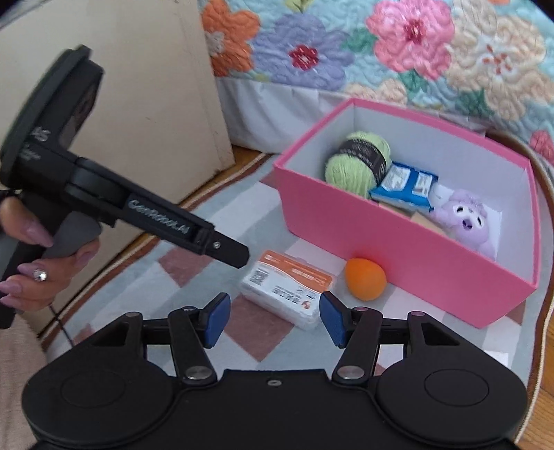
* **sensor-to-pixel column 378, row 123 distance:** 33.7 centimetres
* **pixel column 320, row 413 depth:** 4.5 centimetres
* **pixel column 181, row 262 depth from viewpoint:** 32.6 centimetres
